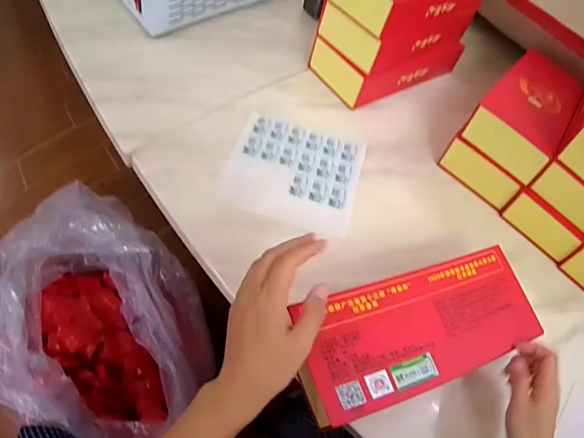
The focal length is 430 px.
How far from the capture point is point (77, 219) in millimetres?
679

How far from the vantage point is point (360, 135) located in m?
0.611

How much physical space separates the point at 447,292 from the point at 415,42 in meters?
0.396

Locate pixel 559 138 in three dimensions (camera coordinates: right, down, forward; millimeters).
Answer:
(352, -108, 475)

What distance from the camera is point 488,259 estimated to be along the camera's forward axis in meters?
0.449

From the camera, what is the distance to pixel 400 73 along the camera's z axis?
0.633 m

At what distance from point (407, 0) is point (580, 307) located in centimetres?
50.3

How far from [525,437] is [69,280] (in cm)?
95.8

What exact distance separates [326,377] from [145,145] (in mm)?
387

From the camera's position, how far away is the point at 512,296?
1.384 ft

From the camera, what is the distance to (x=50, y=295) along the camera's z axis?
0.883 metres

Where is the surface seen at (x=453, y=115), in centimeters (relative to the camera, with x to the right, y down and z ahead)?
(27.2, -17.7, 67.3)

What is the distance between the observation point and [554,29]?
1.932 feet

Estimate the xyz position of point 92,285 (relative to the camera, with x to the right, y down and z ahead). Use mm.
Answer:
(-499, 163, 956)

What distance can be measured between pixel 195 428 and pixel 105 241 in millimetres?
453

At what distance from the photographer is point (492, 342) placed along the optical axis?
0.391 meters

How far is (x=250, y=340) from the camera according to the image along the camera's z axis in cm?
31.9
